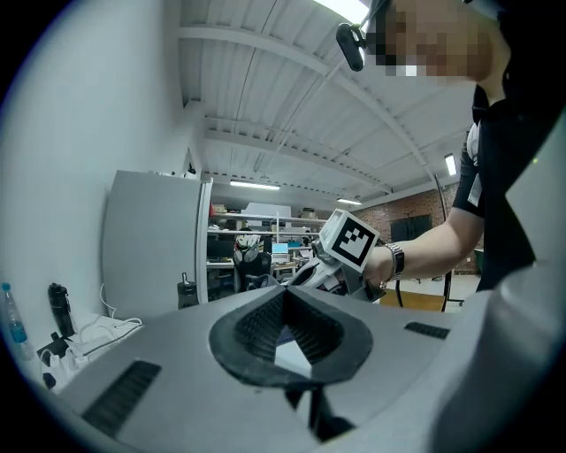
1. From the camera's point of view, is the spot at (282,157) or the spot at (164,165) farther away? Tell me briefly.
The spot at (282,157), I'd say.
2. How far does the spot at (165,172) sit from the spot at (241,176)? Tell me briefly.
The distance is about 8 feet.
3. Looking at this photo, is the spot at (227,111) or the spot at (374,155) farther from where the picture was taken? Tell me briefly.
The spot at (374,155) is farther.
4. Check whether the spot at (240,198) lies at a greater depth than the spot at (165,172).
Yes
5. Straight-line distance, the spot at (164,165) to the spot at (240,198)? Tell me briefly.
The distance is about 9 feet.
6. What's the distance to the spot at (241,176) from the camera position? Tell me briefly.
It's 11 feet away.
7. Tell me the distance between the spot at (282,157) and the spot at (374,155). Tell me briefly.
Best guess: 6 feet.
